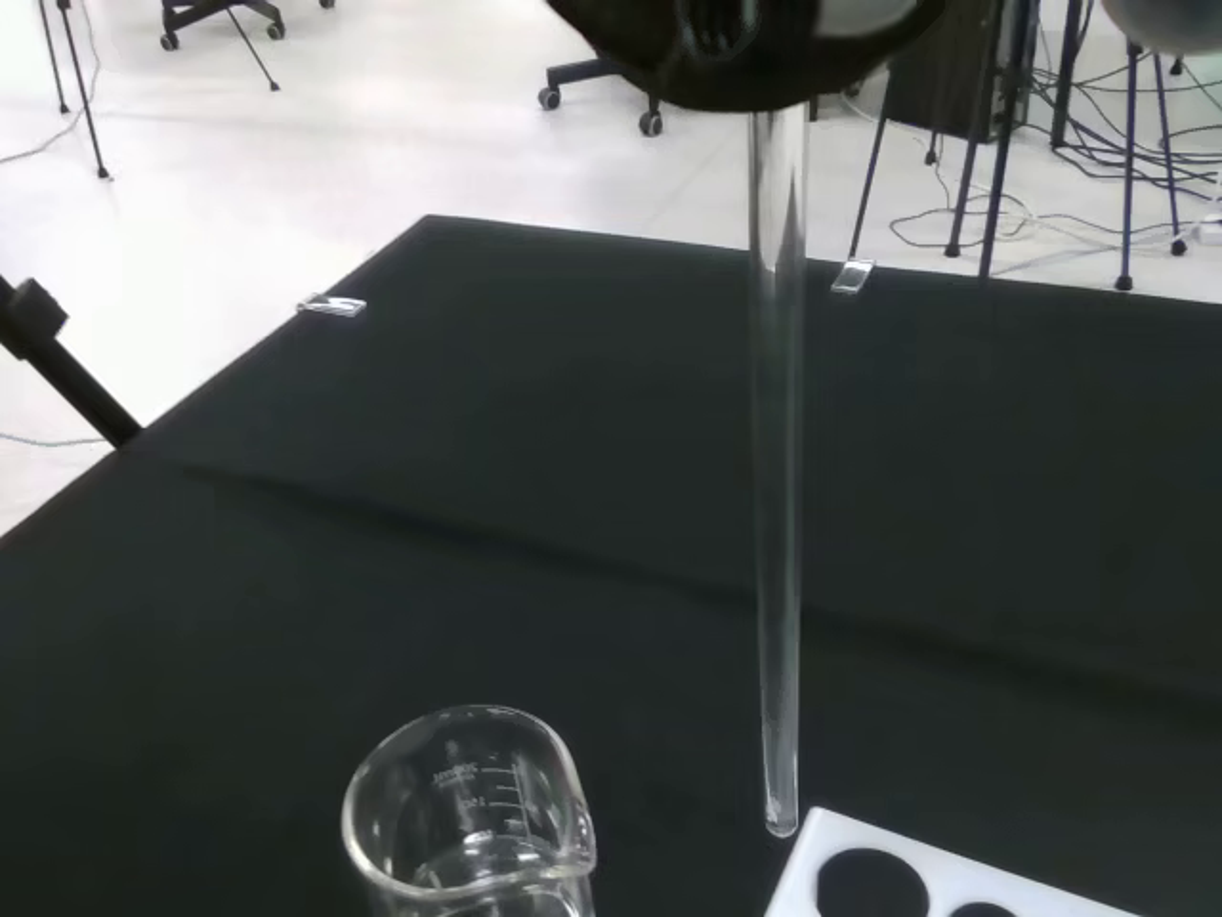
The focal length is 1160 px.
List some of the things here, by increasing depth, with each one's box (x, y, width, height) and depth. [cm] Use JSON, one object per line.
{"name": "glass beaker", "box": [342, 707, 254, 210], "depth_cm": 38.2}
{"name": "clear plastic table clip", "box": [831, 260, 43, 36], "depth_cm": 77.4}
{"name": "clear plastic table clip", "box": [298, 294, 69, 23], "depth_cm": 79.8}

